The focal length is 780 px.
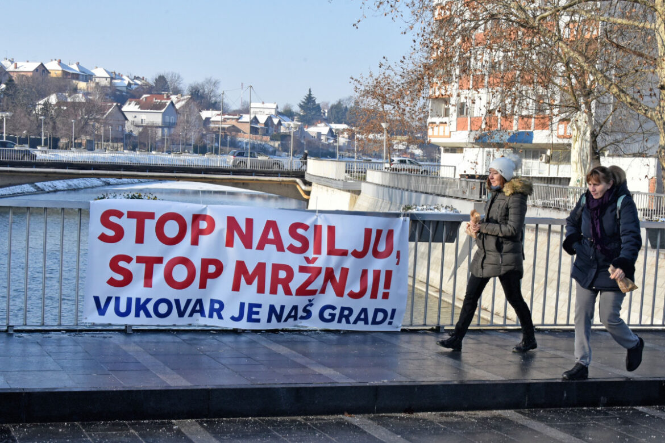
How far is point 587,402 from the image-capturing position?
6.25 meters

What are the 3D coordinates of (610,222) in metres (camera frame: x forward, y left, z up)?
(6.08, -2.17, -0.01)

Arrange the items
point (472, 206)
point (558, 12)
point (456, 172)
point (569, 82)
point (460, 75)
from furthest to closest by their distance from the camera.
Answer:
point (456, 172)
point (472, 206)
point (569, 82)
point (460, 75)
point (558, 12)

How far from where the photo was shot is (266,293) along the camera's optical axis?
7203mm

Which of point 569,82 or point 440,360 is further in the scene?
point 569,82

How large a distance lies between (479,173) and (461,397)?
48.5 meters

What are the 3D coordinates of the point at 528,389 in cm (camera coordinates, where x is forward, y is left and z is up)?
(609, -153, -132)

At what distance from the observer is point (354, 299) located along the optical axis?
7.48m

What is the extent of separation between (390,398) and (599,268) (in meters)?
1.97

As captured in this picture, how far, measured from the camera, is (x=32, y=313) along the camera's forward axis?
12492mm

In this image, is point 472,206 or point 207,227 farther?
point 472,206

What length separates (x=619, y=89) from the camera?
11.8 m

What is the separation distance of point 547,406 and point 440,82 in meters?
12.6

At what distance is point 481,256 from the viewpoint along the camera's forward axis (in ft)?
22.8

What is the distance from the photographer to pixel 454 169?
4784 centimetres

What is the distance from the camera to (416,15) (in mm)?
14578

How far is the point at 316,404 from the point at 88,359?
1.81 m

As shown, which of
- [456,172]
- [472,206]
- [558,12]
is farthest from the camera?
[456,172]

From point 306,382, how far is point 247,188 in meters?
49.9

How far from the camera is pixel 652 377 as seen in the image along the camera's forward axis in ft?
21.5

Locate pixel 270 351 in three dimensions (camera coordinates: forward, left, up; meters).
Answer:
(6.64, 0.53, -1.11)

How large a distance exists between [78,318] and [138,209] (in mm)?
1132
